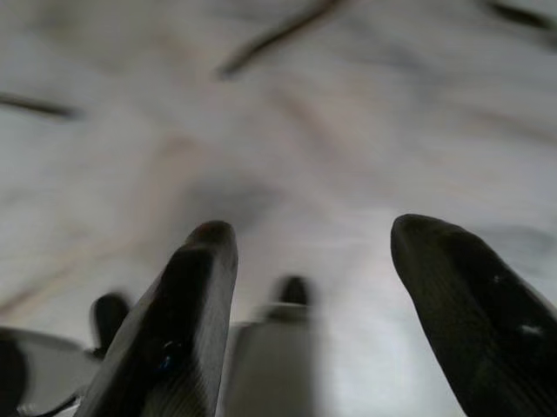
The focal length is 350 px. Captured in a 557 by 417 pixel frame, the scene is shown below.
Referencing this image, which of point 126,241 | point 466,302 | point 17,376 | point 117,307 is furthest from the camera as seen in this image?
point 126,241

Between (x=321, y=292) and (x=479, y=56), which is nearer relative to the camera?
(x=321, y=292)

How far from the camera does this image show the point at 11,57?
34.15 inches

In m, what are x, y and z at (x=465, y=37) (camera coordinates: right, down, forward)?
(0.448, -0.415, 0.849)

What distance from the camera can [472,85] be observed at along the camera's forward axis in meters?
0.84

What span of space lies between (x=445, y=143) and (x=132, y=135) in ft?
2.41

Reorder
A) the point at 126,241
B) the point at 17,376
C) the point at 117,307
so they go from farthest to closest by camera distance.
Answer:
the point at 126,241
the point at 117,307
the point at 17,376

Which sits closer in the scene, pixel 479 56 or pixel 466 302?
pixel 466 302

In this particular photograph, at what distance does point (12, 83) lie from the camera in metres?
0.86

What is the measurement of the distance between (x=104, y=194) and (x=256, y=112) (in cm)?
40.2

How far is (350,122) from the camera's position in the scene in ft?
2.71

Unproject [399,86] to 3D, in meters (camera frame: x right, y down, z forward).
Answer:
(0.285, -0.291, 0.837)

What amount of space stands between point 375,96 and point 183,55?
0.47m

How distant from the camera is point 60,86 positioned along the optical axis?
855mm

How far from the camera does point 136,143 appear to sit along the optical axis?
82.9 centimetres

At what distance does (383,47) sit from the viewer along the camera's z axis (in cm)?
84.7

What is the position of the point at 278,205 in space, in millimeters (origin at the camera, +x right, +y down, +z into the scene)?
(-4, -6, 789)

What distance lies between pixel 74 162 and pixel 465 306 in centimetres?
93.5

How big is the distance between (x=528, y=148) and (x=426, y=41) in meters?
0.35

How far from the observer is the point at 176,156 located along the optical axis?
2.690 ft

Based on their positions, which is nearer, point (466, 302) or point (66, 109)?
point (466, 302)

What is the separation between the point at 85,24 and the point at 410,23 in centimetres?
79.8

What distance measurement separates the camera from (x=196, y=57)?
0.85 metres
